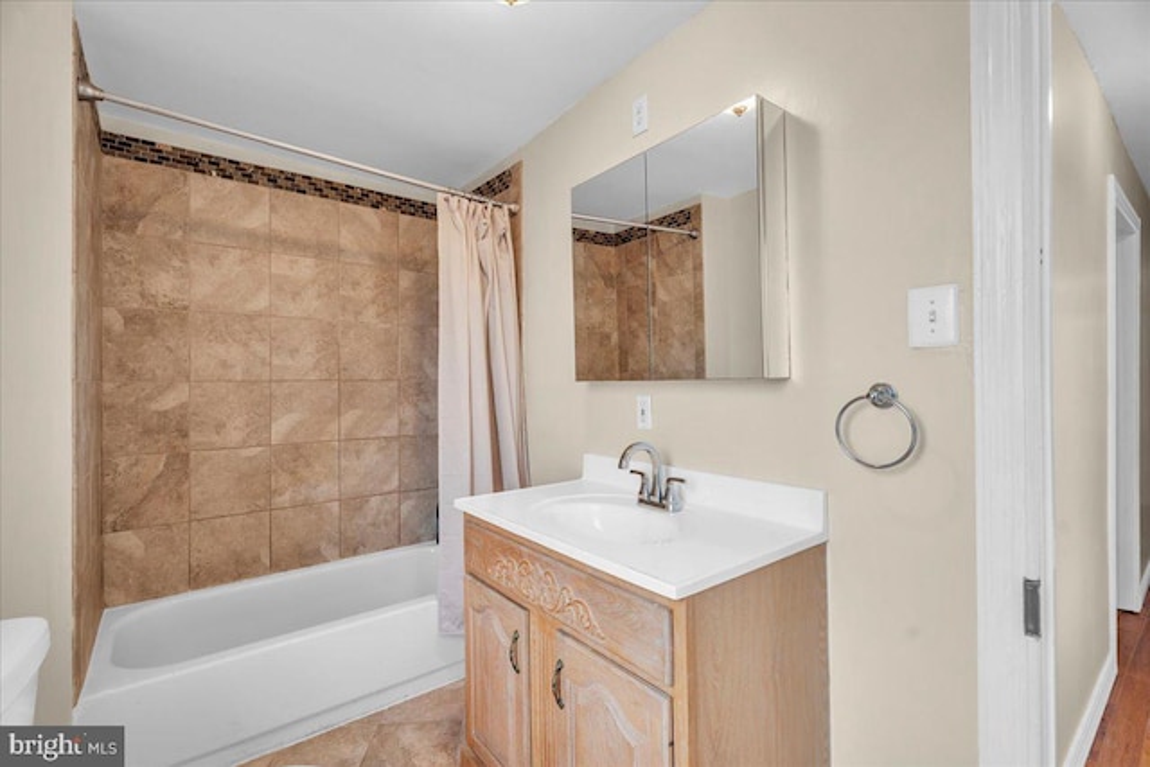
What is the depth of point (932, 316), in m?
1.059
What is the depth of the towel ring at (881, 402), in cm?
112.6
